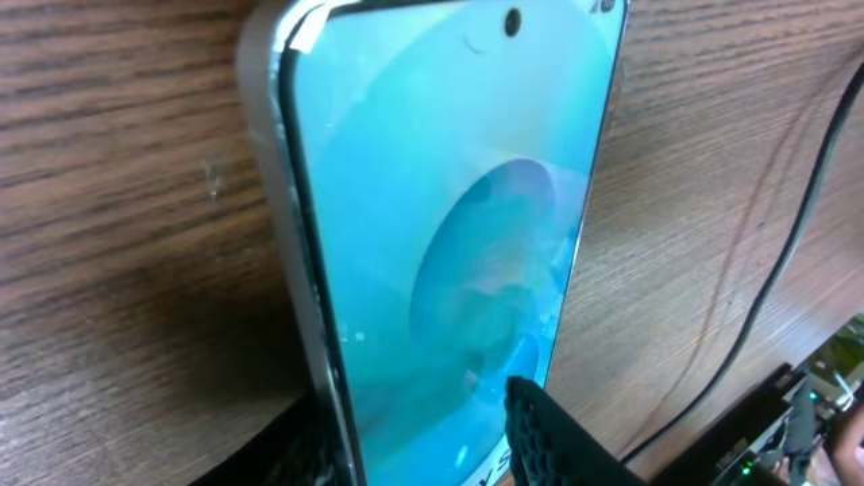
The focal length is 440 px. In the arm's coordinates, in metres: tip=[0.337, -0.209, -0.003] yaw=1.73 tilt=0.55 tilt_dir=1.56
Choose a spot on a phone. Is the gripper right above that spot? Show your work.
Phone: at (424, 103)
Spot straight below the gripper: (428, 399)
Offset right in the picture ~ -0.003 m
Offset up in the picture ~ 0.064 m
Picture right, in the arm's axes = (cos(yaw), sin(yaw)) = (cos(1.73), sin(1.73)) = (-0.159, 0.987)
Picture up, in the arm's axes = (-sin(yaw), cos(yaw)) = (-0.987, -0.159)
Move = offset right * picture right + offset up * picture up = -0.003 * (-0.159, 0.987) + 0.064 * (-0.987, -0.159) = (-0.063, -0.013) m
Goal = tip + move = (0.337, -0.209) + (-0.063, -0.013) = (0.274, -0.222) m
Length of the move = sqrt((-0.063)**2 + (-0.013)**2) = 0.064 m
Lined up (within 0.02 m)? 0.064 >= 0.02, so no
